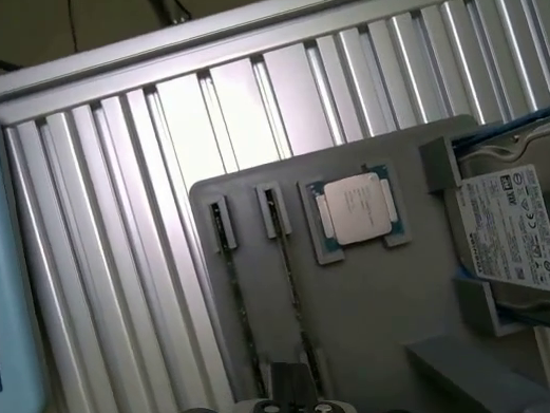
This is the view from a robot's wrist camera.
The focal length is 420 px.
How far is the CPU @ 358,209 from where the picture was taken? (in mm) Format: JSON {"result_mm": 274}
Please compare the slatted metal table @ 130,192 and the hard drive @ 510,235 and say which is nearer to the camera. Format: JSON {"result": "hard drive"}
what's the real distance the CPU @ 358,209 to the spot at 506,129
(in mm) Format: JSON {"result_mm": 95}
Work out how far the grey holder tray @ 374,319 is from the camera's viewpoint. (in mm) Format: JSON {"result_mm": 284}
